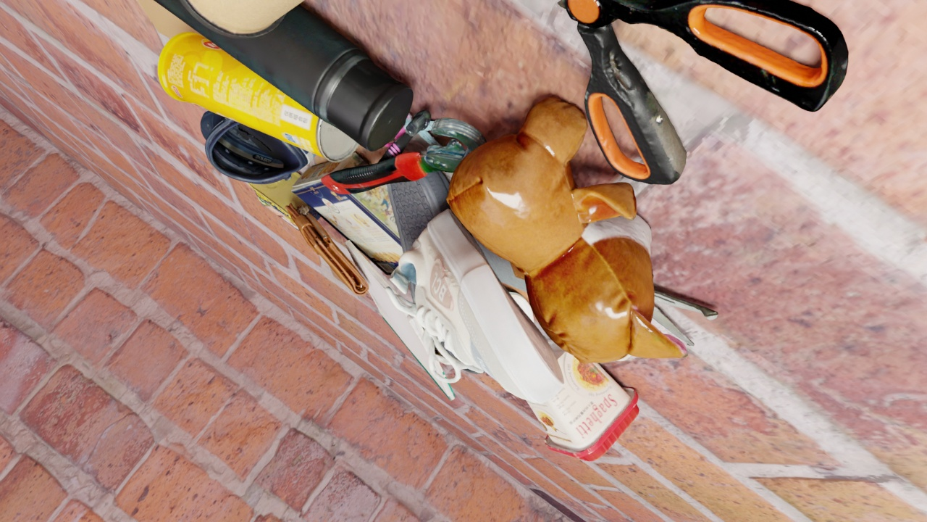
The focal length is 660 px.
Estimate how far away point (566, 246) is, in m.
0.421
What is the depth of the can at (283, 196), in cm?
97.3
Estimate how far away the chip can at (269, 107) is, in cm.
65.1
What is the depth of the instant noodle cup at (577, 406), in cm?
84.3
